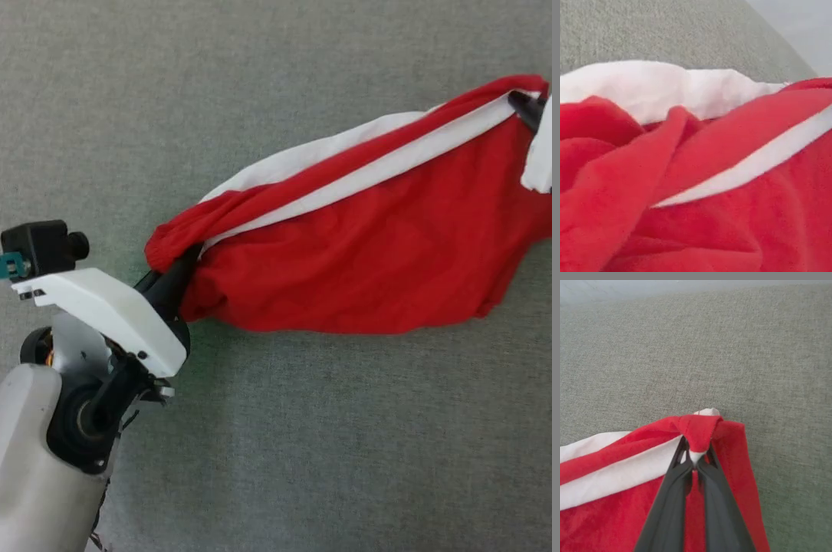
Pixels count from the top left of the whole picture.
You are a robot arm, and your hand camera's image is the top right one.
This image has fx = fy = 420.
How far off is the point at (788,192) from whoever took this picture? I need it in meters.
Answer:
Around 0.221 m.
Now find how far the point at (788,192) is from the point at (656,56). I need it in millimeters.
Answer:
Straight line: 89 mm.
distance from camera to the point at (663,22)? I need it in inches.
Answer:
It's 8.7 in away.
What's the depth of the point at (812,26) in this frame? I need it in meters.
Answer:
Approximately 0.653 m.
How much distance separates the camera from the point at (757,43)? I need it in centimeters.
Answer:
It's roughly 32.3 cm from the lens.
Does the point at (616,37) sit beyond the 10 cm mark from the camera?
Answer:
yes
